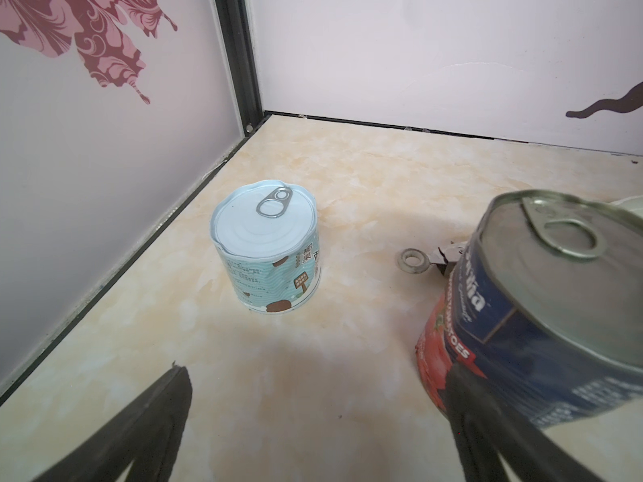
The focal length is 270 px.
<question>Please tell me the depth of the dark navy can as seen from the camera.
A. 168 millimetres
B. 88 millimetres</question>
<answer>B. 88 millimetres</answer>
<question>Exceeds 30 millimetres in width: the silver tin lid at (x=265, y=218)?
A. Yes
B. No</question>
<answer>A. Yes</answer>
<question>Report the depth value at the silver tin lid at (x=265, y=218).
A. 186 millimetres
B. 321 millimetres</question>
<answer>A. 186 millimetres</answer>
